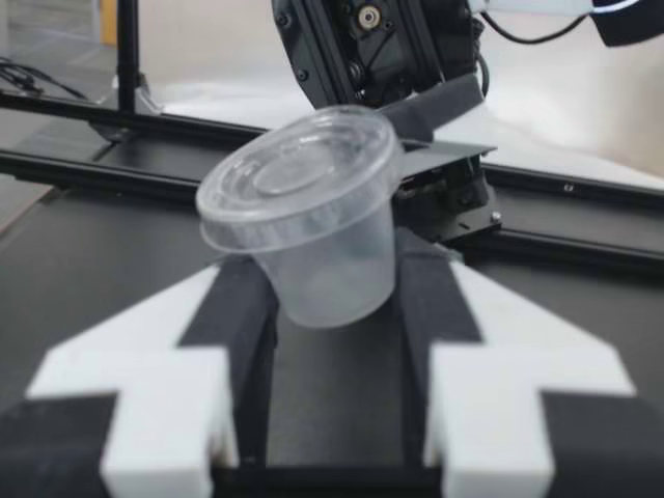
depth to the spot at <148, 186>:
0.631 m
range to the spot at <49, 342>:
0.426 m
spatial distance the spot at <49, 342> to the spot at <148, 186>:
0.240 m
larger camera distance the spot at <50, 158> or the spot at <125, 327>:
The spot at <50, 158>
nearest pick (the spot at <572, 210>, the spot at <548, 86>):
The spot at <572, 210>
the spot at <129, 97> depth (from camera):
0.780 m
